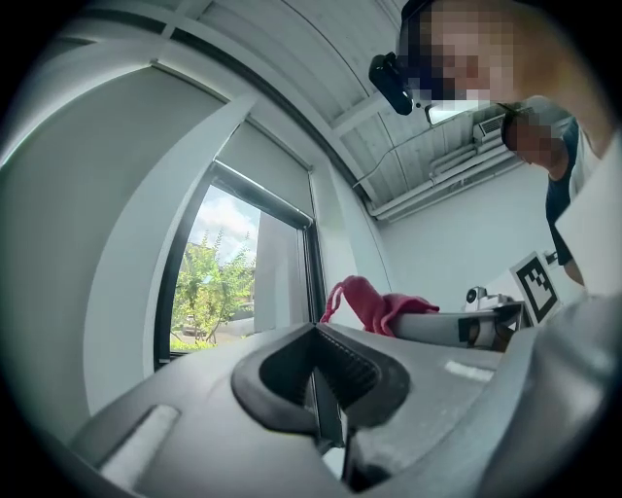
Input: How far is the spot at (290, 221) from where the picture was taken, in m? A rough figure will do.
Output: 0.98 m
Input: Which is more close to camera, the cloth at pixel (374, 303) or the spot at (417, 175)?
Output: The cloth at pixel (374, 303)
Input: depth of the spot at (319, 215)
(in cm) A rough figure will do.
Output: 110 cm
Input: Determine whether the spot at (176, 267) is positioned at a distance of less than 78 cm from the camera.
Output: Yes
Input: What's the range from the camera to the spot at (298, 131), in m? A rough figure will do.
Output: 1.05 m
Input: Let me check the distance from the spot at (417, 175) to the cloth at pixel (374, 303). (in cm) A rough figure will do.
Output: 261 cm
